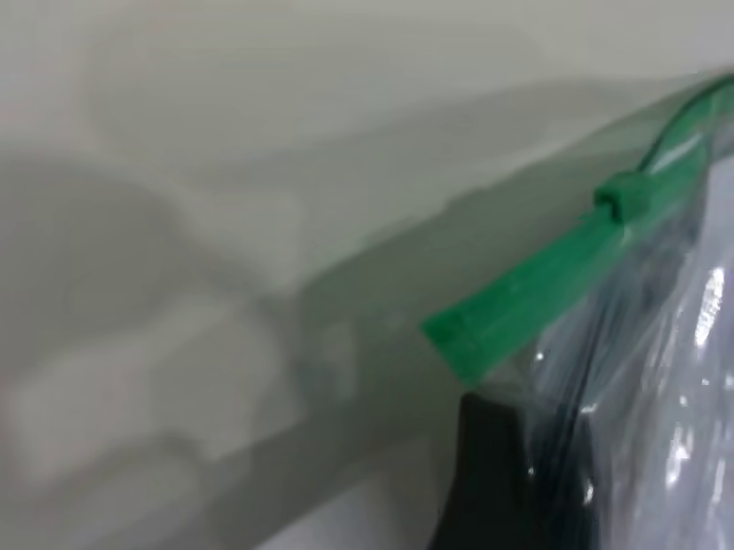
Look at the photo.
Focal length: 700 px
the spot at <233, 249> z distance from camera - 4.9 in
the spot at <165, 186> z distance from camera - 4.6 in
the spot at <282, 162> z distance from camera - 5.2 in
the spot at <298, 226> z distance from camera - 5.3 in
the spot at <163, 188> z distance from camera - 4.6 in
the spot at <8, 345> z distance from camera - 4.0 in
